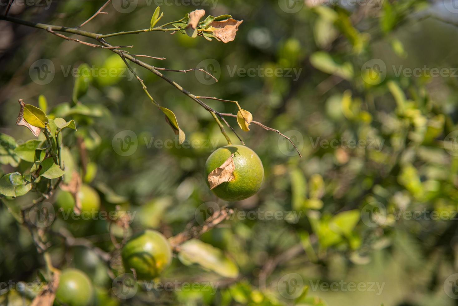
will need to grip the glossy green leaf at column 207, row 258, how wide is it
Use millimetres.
roughly 32 millimetres
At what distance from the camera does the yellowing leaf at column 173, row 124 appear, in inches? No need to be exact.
The camera is 22 inches from the yellowing leaf at column 173, row 124.
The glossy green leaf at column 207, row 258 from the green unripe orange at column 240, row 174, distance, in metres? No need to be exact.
About 0.21 metres.
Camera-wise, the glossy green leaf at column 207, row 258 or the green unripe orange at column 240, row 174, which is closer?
The green unripe orange sits closer.
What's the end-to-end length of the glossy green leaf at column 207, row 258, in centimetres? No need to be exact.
9 centimetres.
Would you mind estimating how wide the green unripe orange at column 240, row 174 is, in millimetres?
Looks like 63 millimetres.
